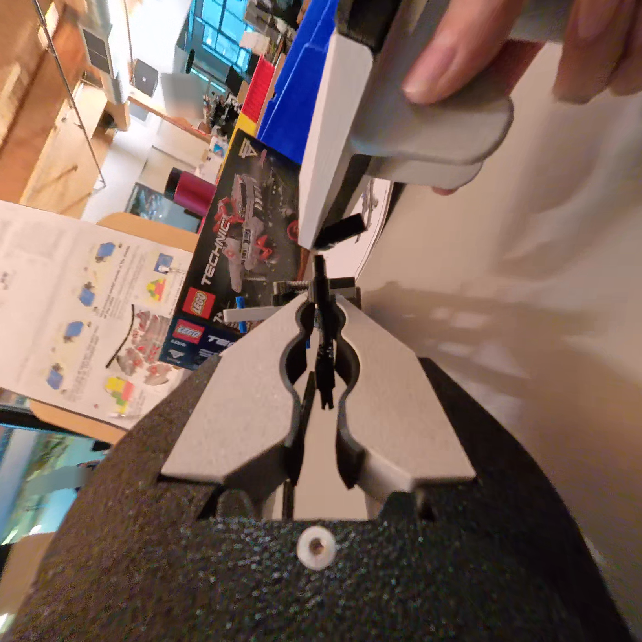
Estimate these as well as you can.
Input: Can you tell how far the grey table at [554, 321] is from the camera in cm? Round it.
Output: About 14 centimetres.
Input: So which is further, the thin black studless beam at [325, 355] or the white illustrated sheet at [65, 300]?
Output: The white illustrated sheet.
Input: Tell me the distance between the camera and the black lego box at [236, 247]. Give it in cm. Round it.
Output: About 40 centimetres.
